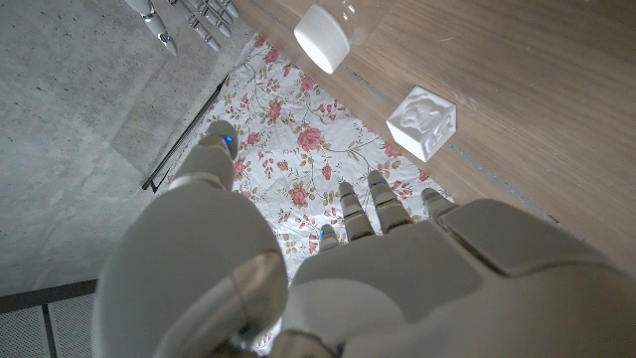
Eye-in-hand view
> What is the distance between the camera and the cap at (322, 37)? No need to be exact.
around 138 mm
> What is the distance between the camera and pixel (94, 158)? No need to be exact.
around 883 mm
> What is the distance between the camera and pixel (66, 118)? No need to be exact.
around 754 mm
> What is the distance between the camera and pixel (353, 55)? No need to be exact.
around 338 mm
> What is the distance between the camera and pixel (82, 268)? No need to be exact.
around 1172 mm
